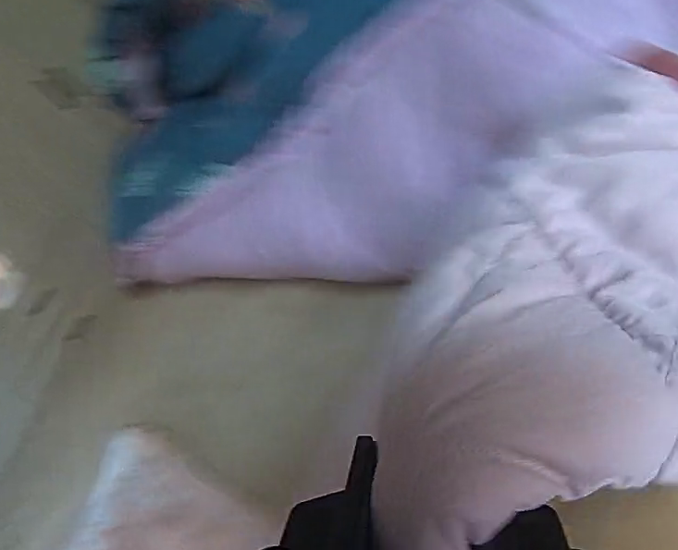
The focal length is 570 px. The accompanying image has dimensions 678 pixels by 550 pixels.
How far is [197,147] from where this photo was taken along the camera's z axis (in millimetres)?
663

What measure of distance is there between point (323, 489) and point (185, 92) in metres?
0.789

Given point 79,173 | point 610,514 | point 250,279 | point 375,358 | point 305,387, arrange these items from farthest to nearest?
point 79,173, point 250,279, point 305,387, point 375,358, point 610,514

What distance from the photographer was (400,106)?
0.918 ft

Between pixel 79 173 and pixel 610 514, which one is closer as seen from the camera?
pixel 610 514

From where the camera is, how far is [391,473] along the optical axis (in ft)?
0.316

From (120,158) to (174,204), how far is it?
508 mm

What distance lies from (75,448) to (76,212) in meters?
1.808

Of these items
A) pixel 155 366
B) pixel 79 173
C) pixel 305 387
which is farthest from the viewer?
pixel 79 173

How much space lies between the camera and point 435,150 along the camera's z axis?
0.259 m

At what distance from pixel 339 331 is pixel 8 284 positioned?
2319 millimetres

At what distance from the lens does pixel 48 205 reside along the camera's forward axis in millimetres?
2277

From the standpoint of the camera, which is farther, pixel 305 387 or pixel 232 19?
pixel 232 19

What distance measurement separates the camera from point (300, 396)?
367 millimetres

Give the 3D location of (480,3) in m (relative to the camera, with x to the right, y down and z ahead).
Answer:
(0.058, -0.121, 0.224)

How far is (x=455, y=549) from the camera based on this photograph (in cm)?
8.2

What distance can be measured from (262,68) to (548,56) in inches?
14.28

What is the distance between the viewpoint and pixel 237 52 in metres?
0.670

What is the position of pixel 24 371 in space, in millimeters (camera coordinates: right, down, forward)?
(-1408, 390, 2213)

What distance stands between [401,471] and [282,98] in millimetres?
415

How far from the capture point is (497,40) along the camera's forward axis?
0.212 meters

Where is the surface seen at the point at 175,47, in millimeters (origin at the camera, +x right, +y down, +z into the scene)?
(-290, -389, 894)

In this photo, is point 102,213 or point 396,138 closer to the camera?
point 396,138
